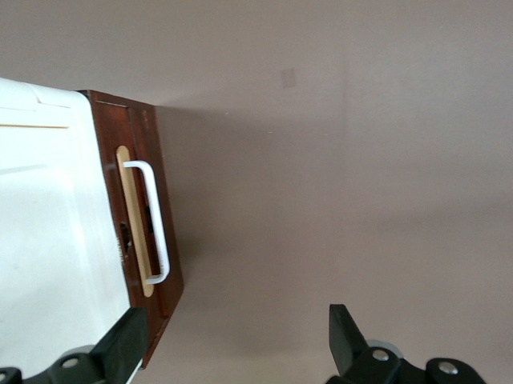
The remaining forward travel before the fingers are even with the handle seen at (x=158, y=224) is 0.248 m.
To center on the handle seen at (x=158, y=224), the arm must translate left.
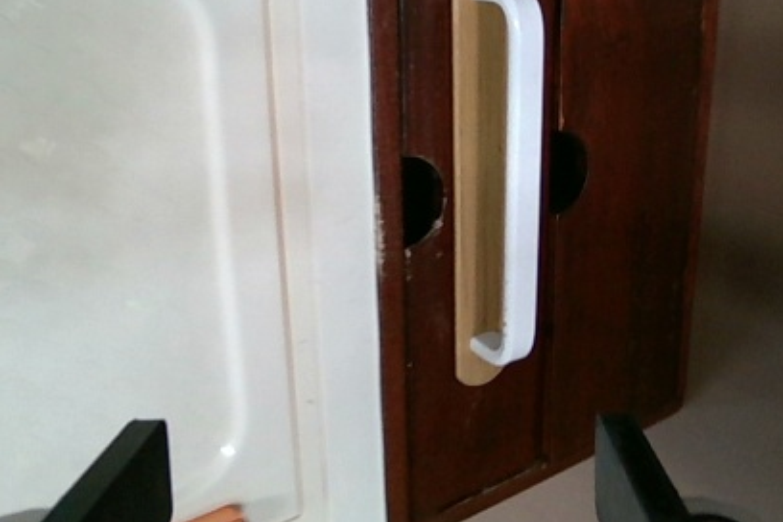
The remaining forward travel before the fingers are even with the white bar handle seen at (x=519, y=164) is 0.150 m.
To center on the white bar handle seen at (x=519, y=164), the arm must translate right.
